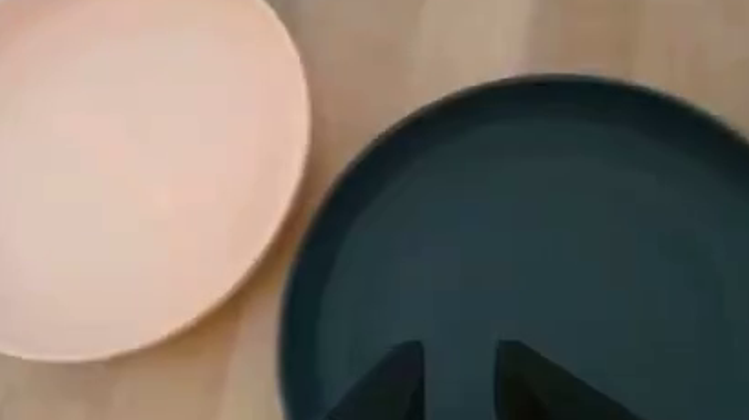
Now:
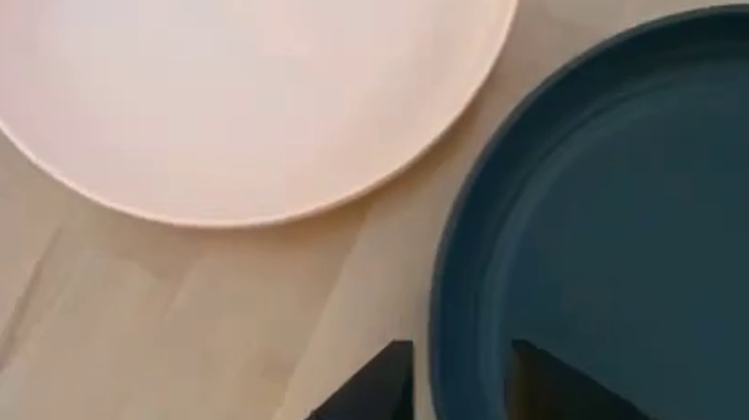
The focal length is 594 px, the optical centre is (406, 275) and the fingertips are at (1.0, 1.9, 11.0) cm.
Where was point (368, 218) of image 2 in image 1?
[243, 316]
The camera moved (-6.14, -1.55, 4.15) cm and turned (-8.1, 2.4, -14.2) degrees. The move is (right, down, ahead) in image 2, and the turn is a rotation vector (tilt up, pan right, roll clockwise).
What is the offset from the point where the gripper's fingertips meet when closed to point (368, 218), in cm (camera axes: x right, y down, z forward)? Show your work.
In image 1: (243, 316)
Lens distortion: small
With the camera's turn undone = (243, 316) rotated by (8.1, -2.4, 14.2) degrees = (220, 188)
Shift in x = 220 − 368 = -148 px
Pixels from centre = 220 − 406 = -186 px
Depth = (focal length × move right − pixels from centre × move ahead) ÷ shift = (594 × (-6.14) − (-186) × 4.15) ÷ (-148) = (-3647.16 − (-771.9)) ÷ (-148) = -2875.26 ÷ (-148) = 19.4 cm
Right of the camera = (x − centre x) × depth ÷ focal length = (368 − 406) × 19.4 ÷ 594 = -1.2 cm
Down from the camera = (y − centre y) × depth ÷ focal length = (218 − 275) × 19.4 ÷ 594 = -1.9 cm
From the fingertips = (right, down, depth) − fingertips = (-1.2, -1.9, 19.4) − (1.0, 1.9, 11.0) = (-2.2, -3.8, 8.4) cm
Would the fingertips close on that exact spot? no
